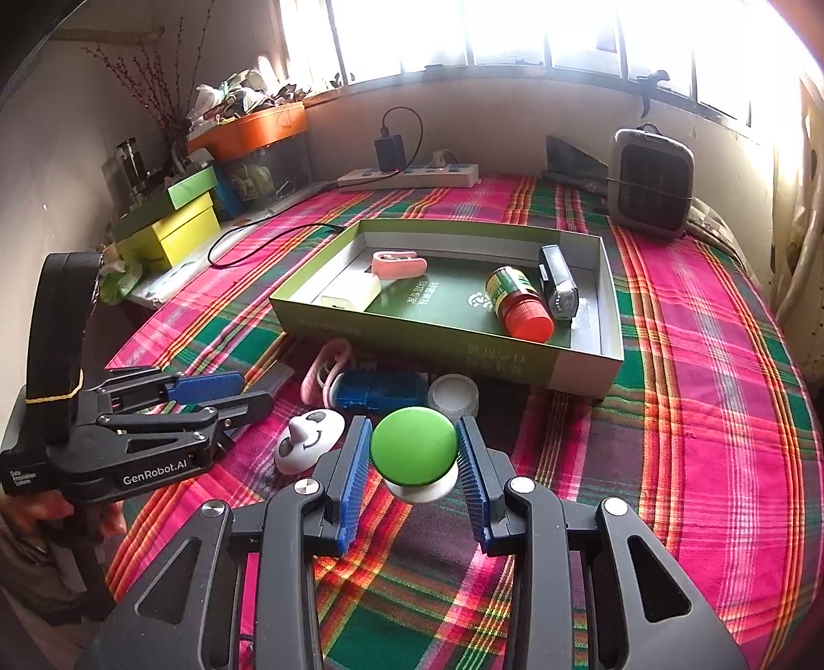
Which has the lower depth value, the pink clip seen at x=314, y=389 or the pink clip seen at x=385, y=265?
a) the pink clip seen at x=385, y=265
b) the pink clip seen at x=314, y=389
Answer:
b
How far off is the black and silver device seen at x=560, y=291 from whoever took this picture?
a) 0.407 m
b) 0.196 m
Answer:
b
